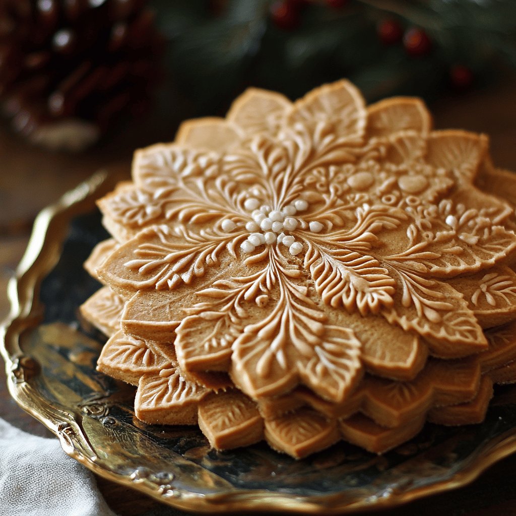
> Which one is less deep in the scene, the petal-shaped cookie lobe located at (x=332, y=109) or the spot at pixel (x=371, y=432)?
A: the petal-shaped cookie lobe located at (x=332, y=109)
B: the spot at pixel (x=371, y=432)
B
> What's the range from the camera to the cluster of white sprinkles located at (x=271, y=224)?
A: 8 in
B: 18 in
C: 4 in
D: 2 in
A
> What is the depth value of the spot at pixel (x=401, y=212)?
A: 12 in
B: 8 in
B
> What's the depth of the spot at pixel (x=207, y=209) in this frame?
A: 9 in
B: 32 in
C: 5 in
D: 17 in
A
> Work out how far the spot at pixel (x=223, y=137) is from the camera's viewpoint.
A: 10 in
B: 6 in
C: 16 in
A
